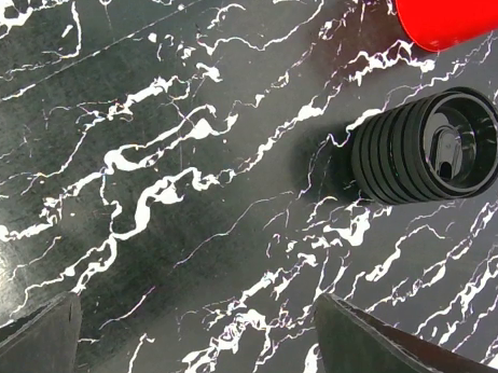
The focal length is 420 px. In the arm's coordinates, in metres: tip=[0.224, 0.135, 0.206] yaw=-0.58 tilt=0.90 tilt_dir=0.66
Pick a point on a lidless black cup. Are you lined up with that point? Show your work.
Lidless black cup: at (432, 149)
Where the gripper would land if lowered vertically: (104, 262)
Offset right in the picture ≈ 0.257 m
Offset up in the picture ≈ 0.091 m
Picture right, in the arm's axes = (cos(yaw), sin(yaw)) = (cos(-0.58), sin(-0.58)) = (0.836, -0.548)
Picture up, in the arm's axes = (-sin(yaw), cos(yaw)) = (0.548, 0.836)
Move = offset right × picture right + offset up × picture up = 0.257 × (0.836, -0.548) + 0.091 × (0.548, 0.836) = (0.265, -0.065) m
Goal = tip + move = (0.224, 0.135) + (0.265, -0.065) = (0.489, 0.070) m
Length of the move = √(0.265² + (-0.065)²) = 0.273 m
Lined up (within 0.02 m)? 0.273 ≥ 0.02, so no
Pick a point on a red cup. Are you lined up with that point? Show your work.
Red cup: at (442, 15)
Where the gripper would land if lowered vertically: (104, 262)
Offset right in the picture ≈ 0.309 m
Offset up in the picture ≈ 0.225 m
Picture right, in the arm's axes = (cos(yaw), sin(yaw)) = (cos(-0.58), sin(-0.58)) = (0.836, -0.548)
Picture up, in the arm's axes = (-sin(yaw), cos(yaw)) = (0.548, 0.836)
Move = offset right × picture right + offset up × picture up = 0.309 × (0.836, -0.548) + 0.225 × (0.548, 0.836) = (0.382, 0.019) m
Goal = tip + move = (0.224, 0.135) + (0.382, 0.019) = (0.606, 0.154) m
Length of the move = √(0.382² + 0.019²) = 0.382 m
Lined up (within 0.02 m)? 0.382 ≥ 0.02, so no
